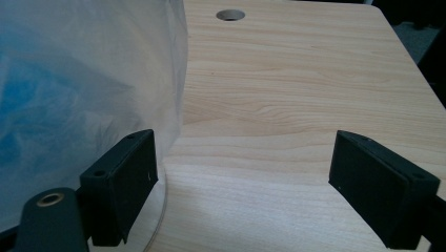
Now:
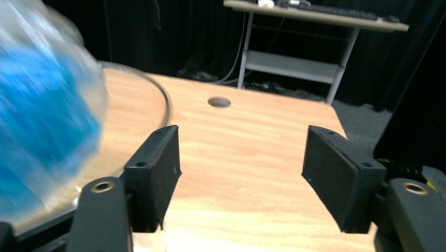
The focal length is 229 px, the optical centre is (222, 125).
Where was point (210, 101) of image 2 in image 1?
[220, 15]
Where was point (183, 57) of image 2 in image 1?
out of view
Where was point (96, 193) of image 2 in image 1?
on the gripper
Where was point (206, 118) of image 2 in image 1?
[216, 33]
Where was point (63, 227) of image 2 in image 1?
on the gripper
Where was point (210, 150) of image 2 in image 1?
[223, 68]
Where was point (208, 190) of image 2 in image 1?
[223, 113]
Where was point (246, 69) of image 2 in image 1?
out of view
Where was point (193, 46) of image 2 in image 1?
out of view
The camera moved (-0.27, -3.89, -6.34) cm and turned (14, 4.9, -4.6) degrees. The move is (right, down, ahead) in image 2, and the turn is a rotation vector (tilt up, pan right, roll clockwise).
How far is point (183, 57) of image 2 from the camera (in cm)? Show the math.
In image 1: out of view, so can't triangulate
Estimated depth ~ 218.8 cm
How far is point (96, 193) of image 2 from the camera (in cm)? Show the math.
In image 1: it moves with the camera, so can't triangulate
Estimated depth ~ 6.3 cm
